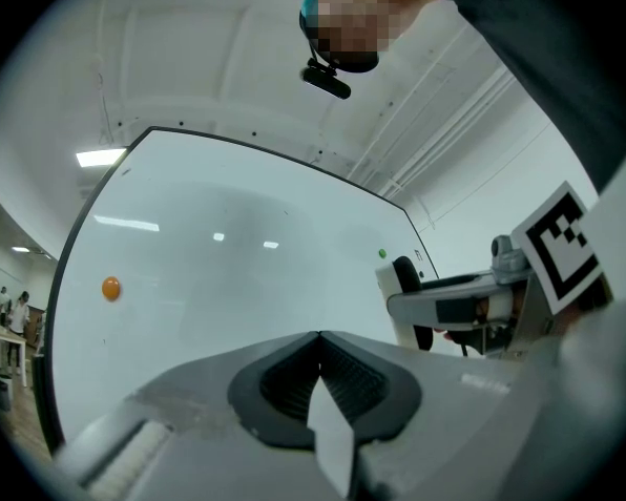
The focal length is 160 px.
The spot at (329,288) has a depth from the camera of 0.317 metres.
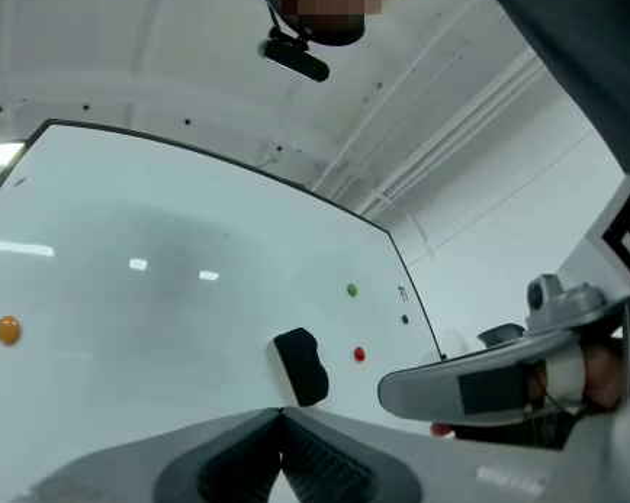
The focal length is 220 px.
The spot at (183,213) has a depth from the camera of 0.342 metres.
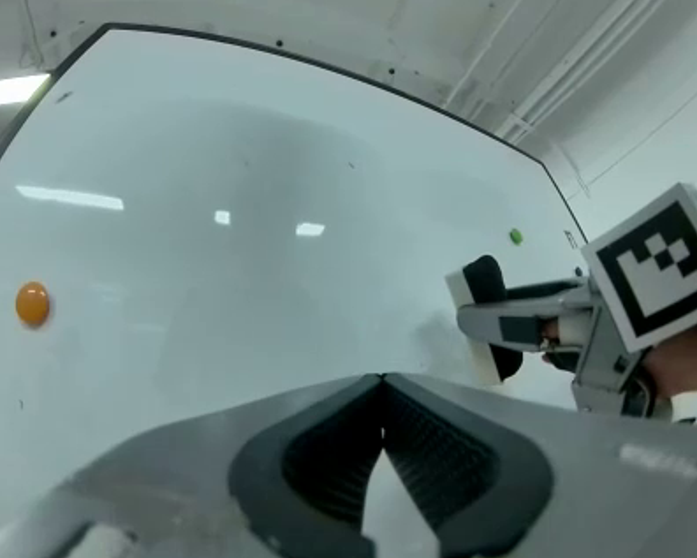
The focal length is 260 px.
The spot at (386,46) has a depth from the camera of 1.793 metres.
